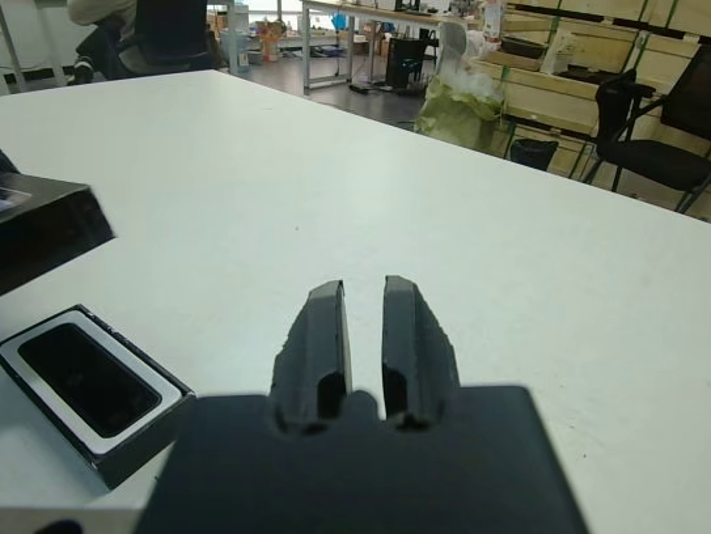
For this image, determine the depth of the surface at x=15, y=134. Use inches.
It's roughly 20.9 inches from the lens.

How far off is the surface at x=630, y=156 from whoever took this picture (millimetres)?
The camera is 1722 millimetres from the surface at x=630, y=156.

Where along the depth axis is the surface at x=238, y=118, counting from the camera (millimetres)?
Roughly 690 millimetres from the viewpoint.

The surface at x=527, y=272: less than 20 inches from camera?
yep

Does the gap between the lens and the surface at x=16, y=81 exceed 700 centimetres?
nope

